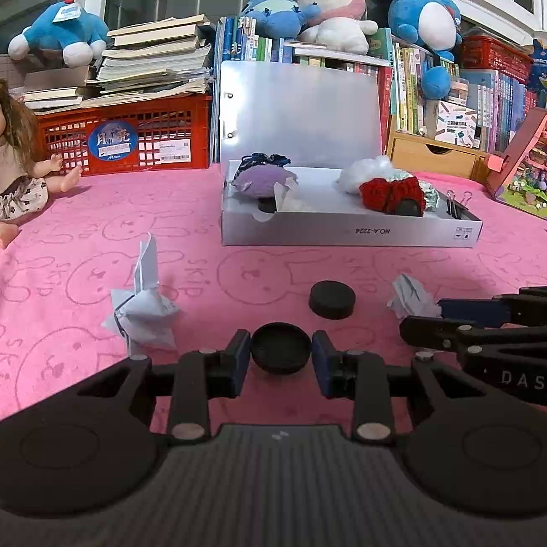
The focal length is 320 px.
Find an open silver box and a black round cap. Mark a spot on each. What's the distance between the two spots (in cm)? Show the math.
Open silver box: at (349, 229), depth ≈ 30.1 cm
Black round cap: at (280, 343), depth ≈ 16.9 cm
Gap across the image ≈ 10.2 cm
Depth gap = 30.1 - 16.9 = 13.2 cm
Straight-line distance = √(gap across the image² + depth gap²) = √(10.2² + 13.2²) = 16.7 cm
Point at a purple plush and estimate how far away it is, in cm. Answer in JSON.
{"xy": [264, 181], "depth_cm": 35.4}
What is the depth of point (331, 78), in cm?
53.7
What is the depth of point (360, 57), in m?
0.526
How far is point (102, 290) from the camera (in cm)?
22.1
